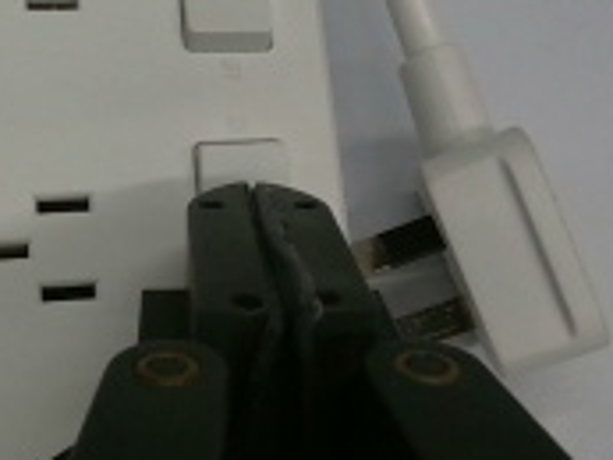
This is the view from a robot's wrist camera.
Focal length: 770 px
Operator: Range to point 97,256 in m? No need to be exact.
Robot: approx. 0.11 m
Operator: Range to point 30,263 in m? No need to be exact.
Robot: approx. 0.10 m
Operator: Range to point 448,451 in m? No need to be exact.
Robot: approx. 0.06 m
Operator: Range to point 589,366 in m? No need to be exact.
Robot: approx. 0.15 m
